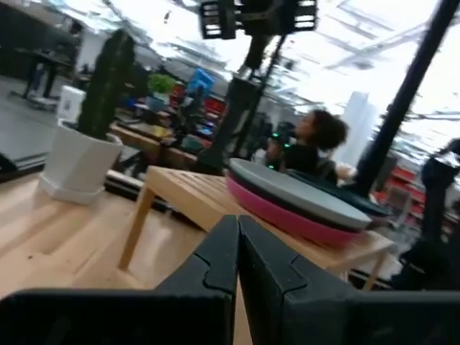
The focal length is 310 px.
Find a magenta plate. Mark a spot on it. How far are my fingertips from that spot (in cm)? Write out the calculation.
Where the fingertips would meet: pixel (240, 229), depth ~ 11.0 cm
Magenta plate: pixel (284, 211), depth ~ 34.3 cm
Forward = object depth - fingertip depth = 34.3 - 11.0 = 23.3 cm
Right of the fingertips ~ 7.0 cm
Down from the fingertips ~ 2.1 cm
Total distance = sqrt(forward**2 + right**2 + down**2) = sqrt(23.3**2 + 7.0**2 + 2.1**2) = 24.4 cm
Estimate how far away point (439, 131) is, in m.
4.315
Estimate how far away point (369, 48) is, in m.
4.713
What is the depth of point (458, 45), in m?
3.965
